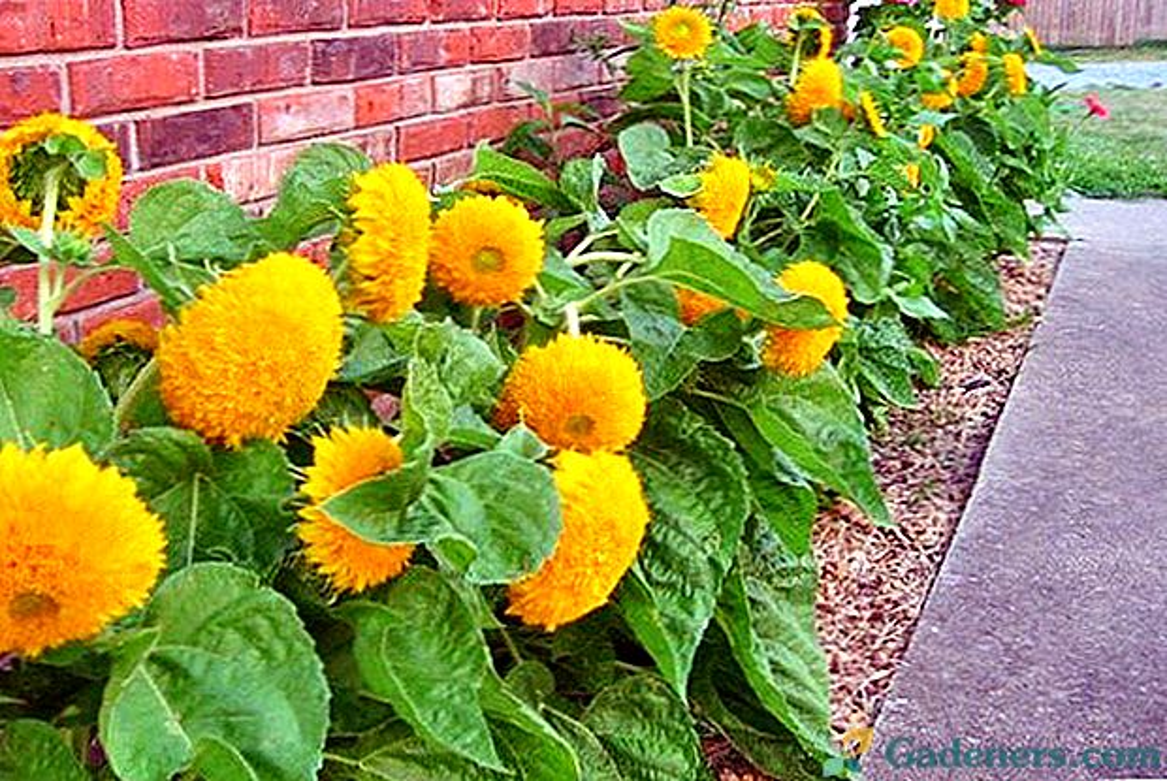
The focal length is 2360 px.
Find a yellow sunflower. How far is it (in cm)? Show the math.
Position in the image: (253, 350)
Endpoints: (179, 424), (326, 275)
Size in pixels = √((326 − 179)² + (424 − 275)²) = 209 px
Real size ≈ 18.7 cm
Depth = focal length × real size ÷ size in pixels = 2360 × 18.7 ÷ 209 = 211.2 cm
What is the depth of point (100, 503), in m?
1.899
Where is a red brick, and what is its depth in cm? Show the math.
Position in the image: (132, 81)
Endpoints: (70, 89), (196, 74)
Size in pixels = √((196 − 70)² + (89 − 74)²) = 127 px
Real size ≈ 16.5 cm
Depth = focal length × real size ÷ size in pixels = 2360 × 16.5 ÷ 127 = 306.6 cm
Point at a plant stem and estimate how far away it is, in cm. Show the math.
Position in the image: (46, 256)
Endpoints: (44, 334), (51, 170)
Size in pixels = √((51 − 44)² + (334 − 170)²) = 164 px
Real size ≈ 15.5 cm
Depth = focal length × real size ÷ size in pixels = 2360 × 15.5 ÷ 164 = 223.0 cm
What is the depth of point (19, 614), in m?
1.903
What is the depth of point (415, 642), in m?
2.227
